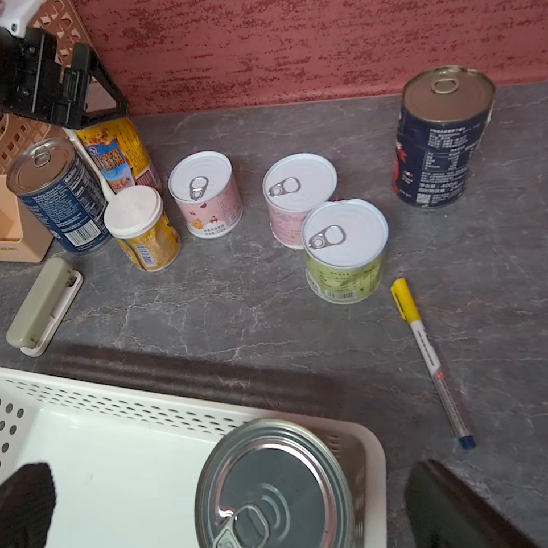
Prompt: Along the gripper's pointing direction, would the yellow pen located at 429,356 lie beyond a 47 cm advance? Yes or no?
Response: no

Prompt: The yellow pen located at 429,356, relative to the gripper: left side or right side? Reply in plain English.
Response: In this image, the yellow pen located at 429,356 sits on the gripper's right.

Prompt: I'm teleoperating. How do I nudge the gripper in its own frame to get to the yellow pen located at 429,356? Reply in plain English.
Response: Measured from the fingertips in the gripper's frame, the yellow pen located at 429,356 lies 17.2 cm to the right, 11.9 cm down and 19.7 cm forward.

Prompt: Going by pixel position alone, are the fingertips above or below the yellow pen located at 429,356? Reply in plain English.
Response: In the picture, the fingertips are below the yellow pen located at 429,356.

